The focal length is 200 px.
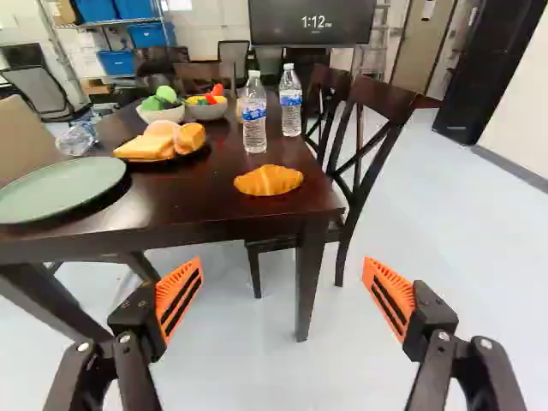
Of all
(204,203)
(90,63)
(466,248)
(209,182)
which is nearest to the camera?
(204,203)

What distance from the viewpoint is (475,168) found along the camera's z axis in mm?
1987

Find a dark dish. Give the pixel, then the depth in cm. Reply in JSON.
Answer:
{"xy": [179, 157], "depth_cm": 55.1}

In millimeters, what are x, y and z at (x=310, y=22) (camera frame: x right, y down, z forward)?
(338, -2358, 2495)

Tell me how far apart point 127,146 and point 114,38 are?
13.642ft

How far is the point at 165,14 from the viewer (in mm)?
2526

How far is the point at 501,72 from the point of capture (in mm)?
1981

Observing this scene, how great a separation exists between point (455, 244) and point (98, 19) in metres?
4.093

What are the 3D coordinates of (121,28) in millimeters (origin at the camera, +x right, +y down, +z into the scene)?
(-2429, -2778, 2956)

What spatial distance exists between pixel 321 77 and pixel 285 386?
1.383 metres

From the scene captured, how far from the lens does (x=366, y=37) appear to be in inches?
104.34

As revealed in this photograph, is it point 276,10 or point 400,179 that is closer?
point 400,179

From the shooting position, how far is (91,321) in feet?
1.836

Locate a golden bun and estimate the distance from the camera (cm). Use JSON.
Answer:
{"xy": [189, 136], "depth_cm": 54.7}

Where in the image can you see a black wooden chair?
(378, 154)

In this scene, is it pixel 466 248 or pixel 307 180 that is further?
pixel 466 248

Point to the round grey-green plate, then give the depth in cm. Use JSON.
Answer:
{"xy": [59, 191], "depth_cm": 42.4}

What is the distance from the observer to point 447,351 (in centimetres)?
9.6

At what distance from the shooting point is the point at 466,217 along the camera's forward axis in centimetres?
142.6

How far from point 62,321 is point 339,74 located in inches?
50.30

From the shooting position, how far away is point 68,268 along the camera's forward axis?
3.579 ft
